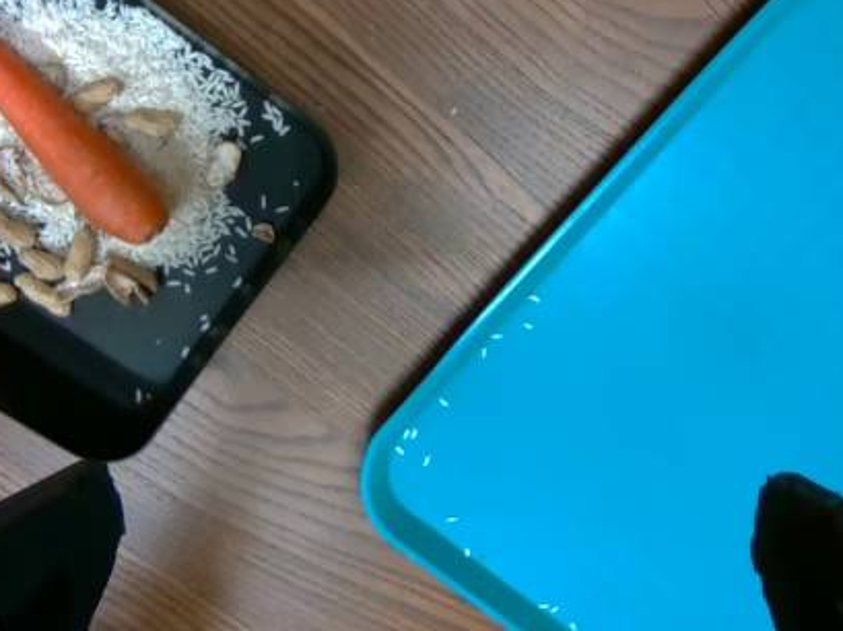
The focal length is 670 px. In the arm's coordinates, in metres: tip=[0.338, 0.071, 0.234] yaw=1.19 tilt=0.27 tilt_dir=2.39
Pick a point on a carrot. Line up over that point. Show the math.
Carrot: pixel (110, 188)
Where the gripper would land: (388, 233)
Offset right in the picture: about -0.117 m
Offset up in the picture: about 0.025 m
Picture right, in the arm's axes = (cos(yaw), sin(yaw)) = (cos(1.19), sin(1.19)) = (0.372, 0.928)
Picture up, in the arm's axes = (-sin(yaw), cos(yaw)) = (-0.928, 0.372)
Move = offset right * picture right + offset up * picture up = -0.117 * (0.372, 0.928) + 0.025 * (-0.928, 0.372) = (-0.067, -0.099) m
New position = tip + move = (0.338, 0.071) + (-0.067, -0.099) = (0.271, -0.028) m
Length of the move = sqrt((-0.067)^2 + (-0.099)^2) = 0.120 m
Lined up before the move (within 0.02 m)? 0.120 >= 0.02, so no
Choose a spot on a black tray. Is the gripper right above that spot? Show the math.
Black tray: pixel (87, 374)
Where the gripper would land: (388, 233)
Offset right in the picture: about -0.149 m
Offset up in the picture: about -0.069 m
Picture right, in the arm's axes = (cos(yaw), sin(yaw)) = (cos(1.19), sin(1.19)) = (0.372, 0.928)
Picture up, in the arm's axes = (-sin(yaw), cos(yaw)) = (-0.928, 0.372)
Move = offset right * picture right + offset up * picture up = -0.149 * (0.372, 0.928) + (-0.069) * (-0.928, 0.372) = (0.009, -0.164) m
New position = tip + move = (0.338, 0.071) + (0.009, -0.164) = (0.347, -0.093) m
Length of the move = sqrt(0.009^2 + (-0.164)^2) = 0.164 m
Lined up (within 0.02 m)? 0.164 >= 0.02, so no
